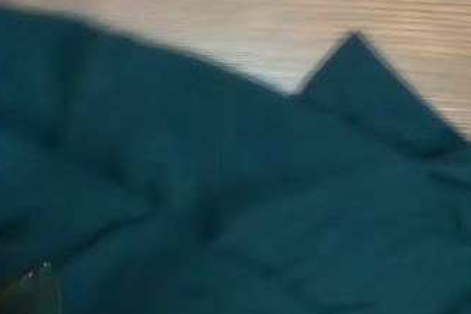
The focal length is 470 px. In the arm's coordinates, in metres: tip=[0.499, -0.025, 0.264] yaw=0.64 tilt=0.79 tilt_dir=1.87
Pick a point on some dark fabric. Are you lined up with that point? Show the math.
Dark fabric: at (287, 238)
Spot straight below the gripper: (161, 264)
Gap right in the image ≈ 0.097 m
Gap up in the image ≈ 0.021 m
Image right, in the arm's axes = (cos(yaw), sin(yaw)) = (cos(0.64), sin(0.64)) = (0.802, 0.597)
Image up, in the arm's axes = (-sin(yaw), cos(yaw)) = (-0.597, 0.802)
Move = gap right * image right + gap up * image up = 0.097 * (0.802, 0.597) + 0.021 * (-0.597, 0.802) = (0.065, 0.075) m
Target = tip + move = (0.499, -0.025) + (0.065, 0.075) = (0.564, 0.050) m
Distance to move = sqrt(0.065^2 + 0.075^2) = 0.099 m
Lined up (within 0.02 m)? 0.099 >= 0.02, so no
